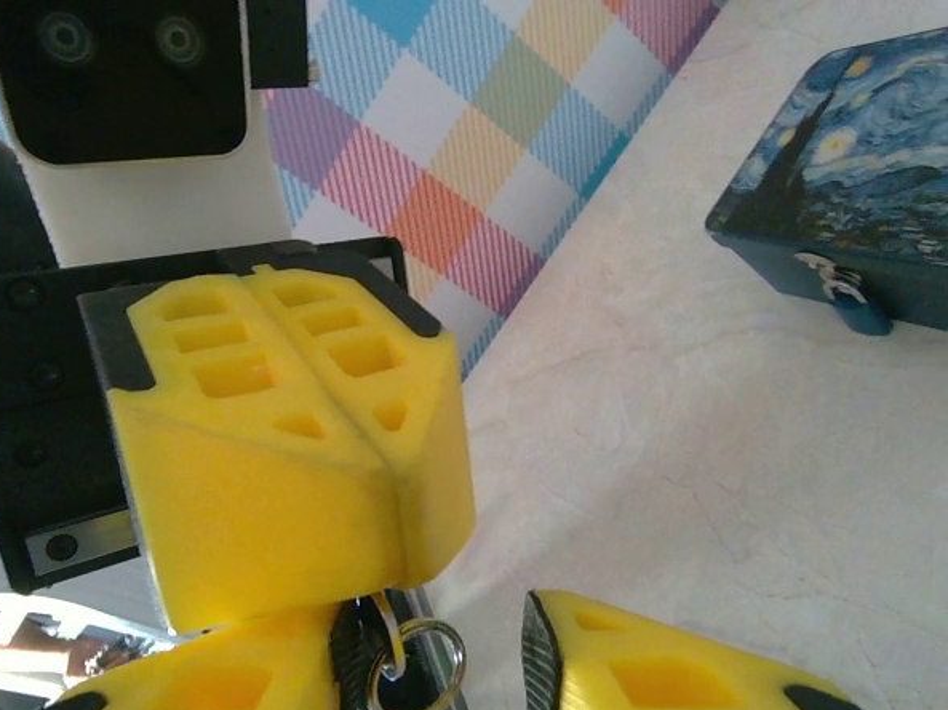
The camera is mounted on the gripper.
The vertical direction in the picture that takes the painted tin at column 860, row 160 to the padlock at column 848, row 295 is down.
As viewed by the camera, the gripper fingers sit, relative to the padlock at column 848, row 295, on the left.
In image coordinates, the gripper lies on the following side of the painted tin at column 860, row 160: left.
